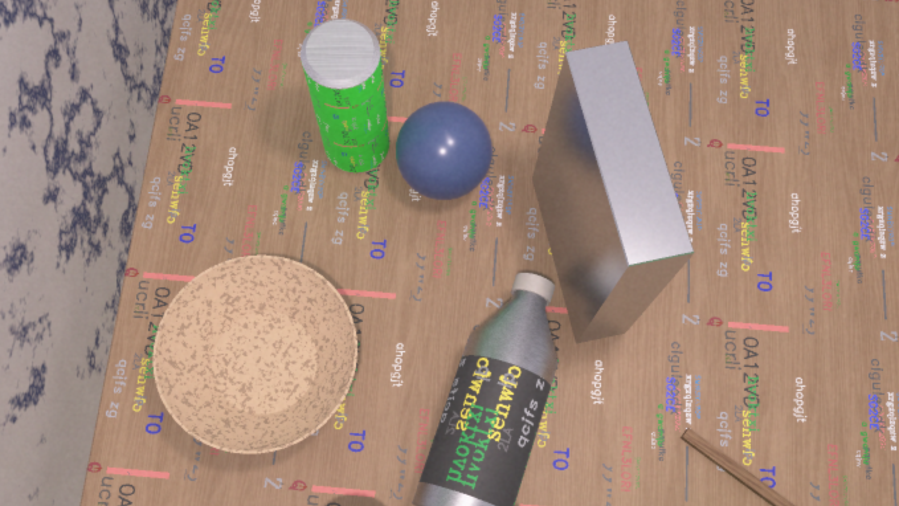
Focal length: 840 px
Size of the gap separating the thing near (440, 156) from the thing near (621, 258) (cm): 3.5
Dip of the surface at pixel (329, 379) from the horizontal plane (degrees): 45
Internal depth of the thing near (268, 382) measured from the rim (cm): 3.4
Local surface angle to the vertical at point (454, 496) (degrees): 77
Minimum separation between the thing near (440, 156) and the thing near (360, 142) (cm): 1.0
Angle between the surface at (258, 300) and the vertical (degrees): 46
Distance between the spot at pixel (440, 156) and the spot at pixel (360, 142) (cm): 6.3
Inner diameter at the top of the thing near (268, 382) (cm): 14.2
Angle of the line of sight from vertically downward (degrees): 20
